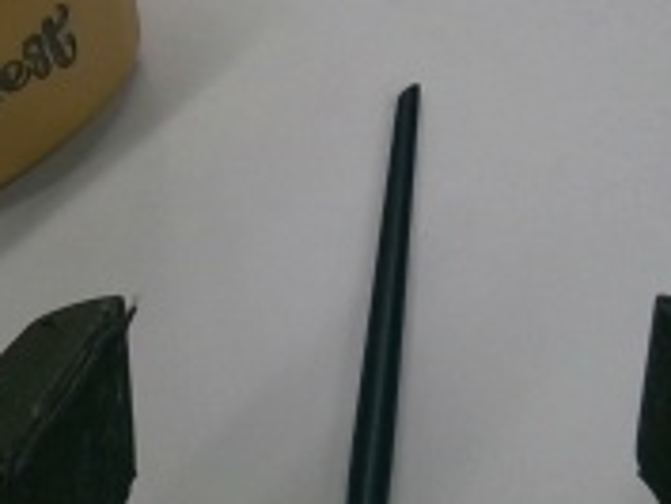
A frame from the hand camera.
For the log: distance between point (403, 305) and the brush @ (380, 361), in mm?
About 15 mm
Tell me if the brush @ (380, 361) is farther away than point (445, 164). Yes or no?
No
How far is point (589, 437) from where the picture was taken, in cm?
About 16.2 cm
